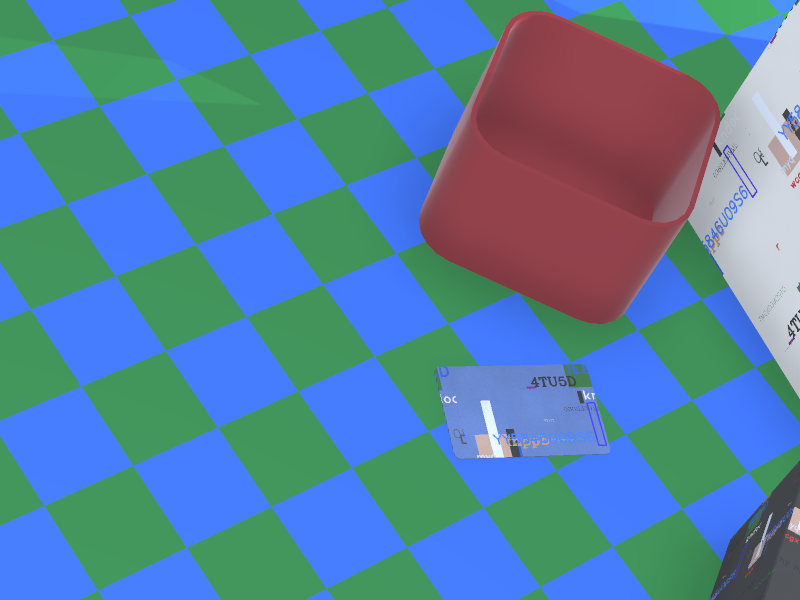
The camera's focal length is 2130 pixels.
- In the real world, how wide is the bin? Tell me briefly.
- Probably around 12.8 cm.
- Could you estimate how far the bin is from the camera? Tell me briefly.
- 119.0 cm, roughly.
